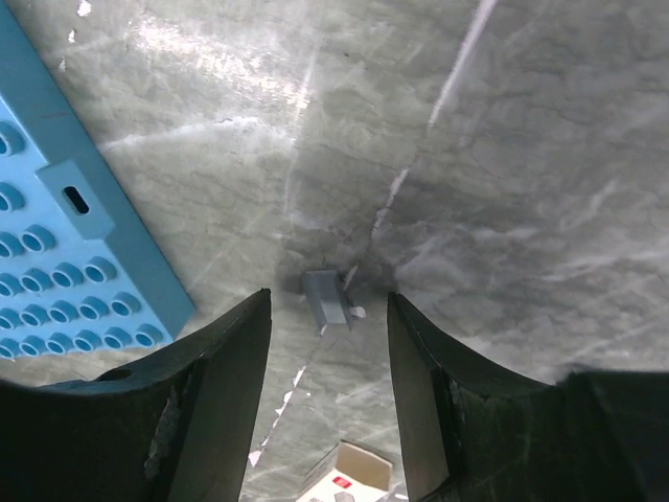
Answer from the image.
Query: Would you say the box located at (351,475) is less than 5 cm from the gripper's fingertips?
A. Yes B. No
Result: B.
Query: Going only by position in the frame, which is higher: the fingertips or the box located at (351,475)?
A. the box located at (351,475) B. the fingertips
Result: B.
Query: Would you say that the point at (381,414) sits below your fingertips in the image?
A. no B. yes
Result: B.
